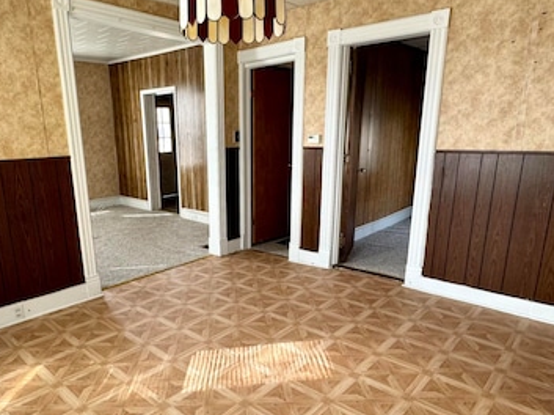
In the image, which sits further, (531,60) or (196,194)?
(196,194)

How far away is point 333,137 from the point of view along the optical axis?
13.1 feet

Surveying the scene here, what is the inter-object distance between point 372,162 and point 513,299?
2734 millimetres

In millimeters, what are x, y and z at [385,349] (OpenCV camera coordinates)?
(682, 936, 2641)

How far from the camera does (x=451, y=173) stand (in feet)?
11.3

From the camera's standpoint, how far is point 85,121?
22.4 feet

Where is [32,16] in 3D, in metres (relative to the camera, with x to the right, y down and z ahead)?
(-1.78, -1.37, 2.78)

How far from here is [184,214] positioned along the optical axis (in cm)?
670

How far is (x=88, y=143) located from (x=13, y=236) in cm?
463

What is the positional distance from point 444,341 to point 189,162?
4833mm

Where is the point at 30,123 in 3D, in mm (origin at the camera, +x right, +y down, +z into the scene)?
(-1845, -620, 2802)

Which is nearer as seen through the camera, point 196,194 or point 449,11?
point 449,11

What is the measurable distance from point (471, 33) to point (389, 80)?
2.42 metres

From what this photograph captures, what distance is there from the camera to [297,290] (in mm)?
3615

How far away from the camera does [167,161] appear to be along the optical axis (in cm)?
786

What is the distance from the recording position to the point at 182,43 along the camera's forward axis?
565 centimetres

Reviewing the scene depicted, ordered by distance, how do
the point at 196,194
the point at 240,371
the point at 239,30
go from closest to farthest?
the point at 239,30, the point at 240,371, the point at 196,194

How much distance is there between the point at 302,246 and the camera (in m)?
4.41

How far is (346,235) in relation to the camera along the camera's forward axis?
4472 millimetres

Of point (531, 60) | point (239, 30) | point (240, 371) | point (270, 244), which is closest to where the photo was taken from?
point (239, 30)

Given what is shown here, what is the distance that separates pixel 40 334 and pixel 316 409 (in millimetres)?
2028

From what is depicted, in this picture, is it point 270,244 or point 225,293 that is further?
point 270,244

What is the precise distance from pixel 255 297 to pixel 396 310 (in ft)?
3.74
